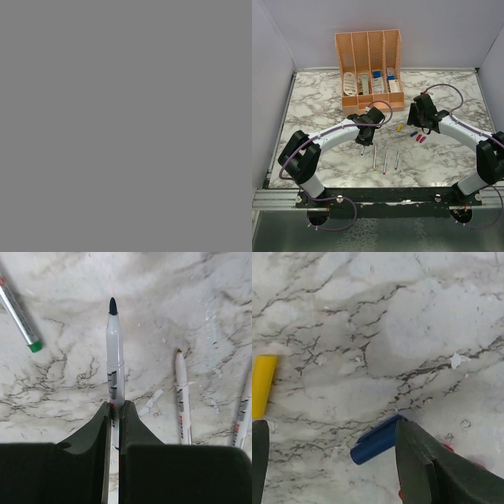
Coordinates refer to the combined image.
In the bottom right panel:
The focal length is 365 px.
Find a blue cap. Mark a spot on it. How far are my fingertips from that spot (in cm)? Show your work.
Where the fingertips would meet: at (332, 427), depth ≈ 14.9 cm
Blue cap: at (375, 440), depth ≈ 21.2 cm
Forward = object depth - fingertip depth = 21.2 - 14.9 = 6.3 cm
Right of the fingertips ≈ 2.2 cm
Down from the fingertips ≈ 1.5 cm
Straight-line distance = √(forward² + right² + down²) = √(6.3² + 2.2² + 1.5²) = 6.8 cm
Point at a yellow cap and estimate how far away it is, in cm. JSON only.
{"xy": [261, 385], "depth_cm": 21.9}
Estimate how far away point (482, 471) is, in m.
0.09
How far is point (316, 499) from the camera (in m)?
0.24
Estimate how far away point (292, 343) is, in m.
0.22
